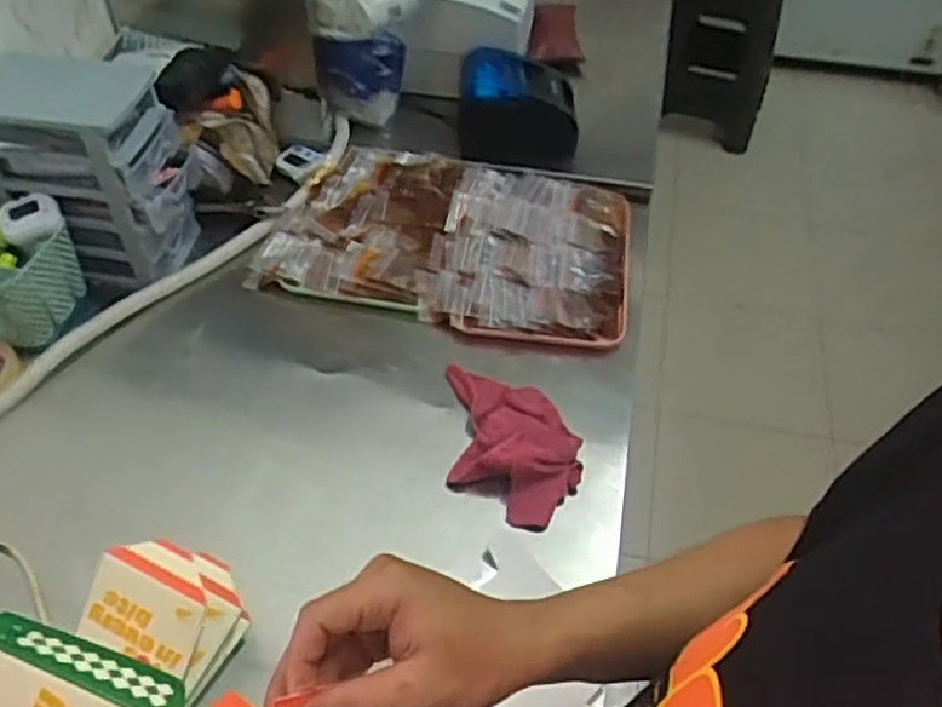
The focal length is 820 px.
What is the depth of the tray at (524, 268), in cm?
111.1
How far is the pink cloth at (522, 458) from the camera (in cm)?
90.9
